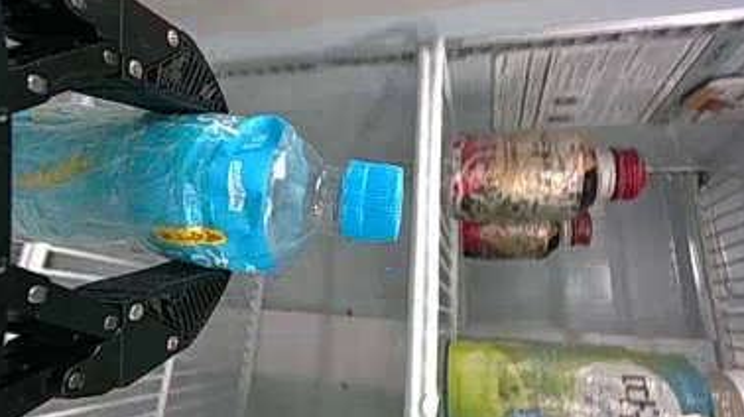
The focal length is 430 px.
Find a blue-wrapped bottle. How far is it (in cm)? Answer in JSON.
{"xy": [209, 187], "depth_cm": 15.2}
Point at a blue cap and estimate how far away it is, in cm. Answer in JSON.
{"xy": [372, 183], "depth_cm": 17.1}
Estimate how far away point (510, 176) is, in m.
0.285
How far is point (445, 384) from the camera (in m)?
0.264
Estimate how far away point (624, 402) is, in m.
0.234
